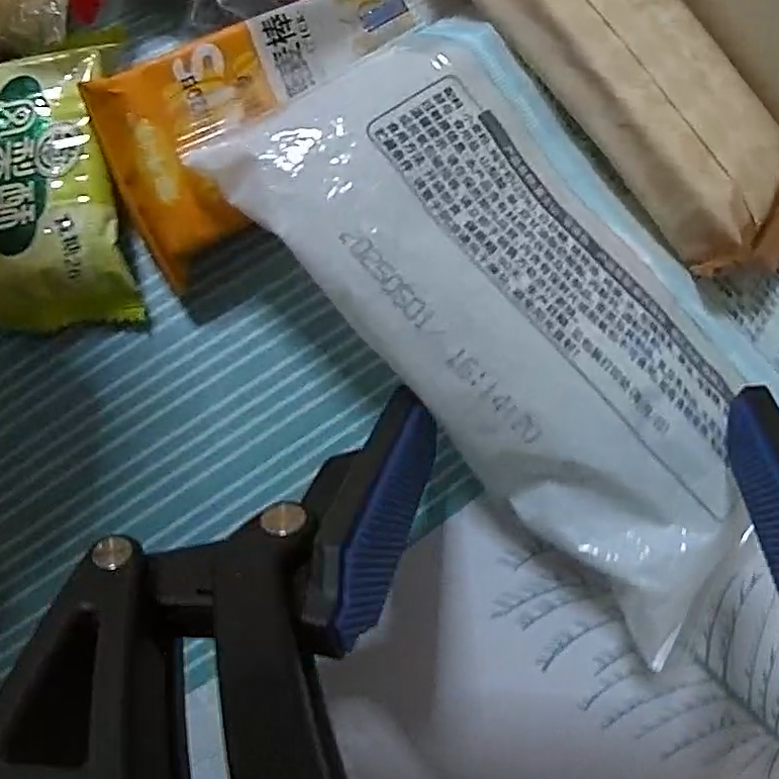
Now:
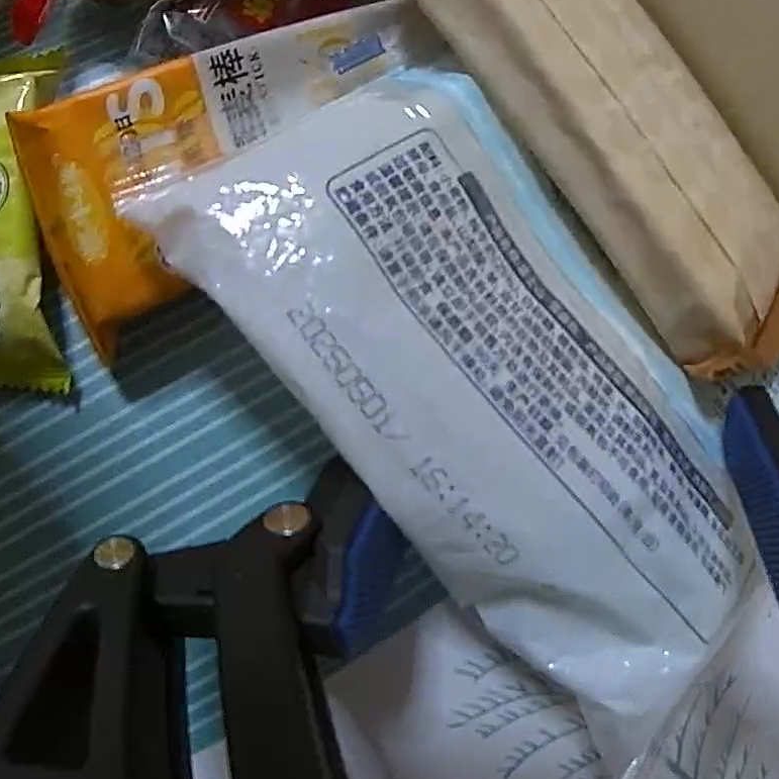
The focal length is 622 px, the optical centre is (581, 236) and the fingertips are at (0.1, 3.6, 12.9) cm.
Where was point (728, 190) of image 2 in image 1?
[725, 112]
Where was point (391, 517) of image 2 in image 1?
[428, 409]
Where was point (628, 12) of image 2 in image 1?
out of view
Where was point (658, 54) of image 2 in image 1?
out of view
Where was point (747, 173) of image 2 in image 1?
[744, 97]
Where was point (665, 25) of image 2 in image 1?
out of view
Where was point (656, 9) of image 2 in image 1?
out of view
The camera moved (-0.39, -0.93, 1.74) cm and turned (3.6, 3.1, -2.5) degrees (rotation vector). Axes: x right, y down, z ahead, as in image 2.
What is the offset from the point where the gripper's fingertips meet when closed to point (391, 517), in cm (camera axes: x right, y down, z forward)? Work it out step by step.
In image 1: (428, 409)
Lens distortion: too large to triangulate
Estimated depth ≈ 8.6 cm
Right of the camera ≈ -2.9 cm
Down from the camera ≈ 4.3 cm
Offset = (right, down, depth) - fingertips = (-2.9, 4.3, 8.6) - (0.1, 3.6, 12.9) = (-3.0, 0.7, -4.3) cm
Would closing now pinch that exact spot? maybe
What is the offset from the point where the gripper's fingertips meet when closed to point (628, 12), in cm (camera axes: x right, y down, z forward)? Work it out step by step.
In image 1: out of view, so can't triangulate
Estimated depth ≈ 13.7 cm
Right of the camera ≈ 1.1 cm
Down from the camera ≈ -5.2 cm
Offset = (right, down, depth) - fingertips = (1.1, -5.2, 13.7) - (0.1, 3.6, 12.9) = (1.0, -8.8, 0.8) cm
Would closing now pinch that exact spot? no
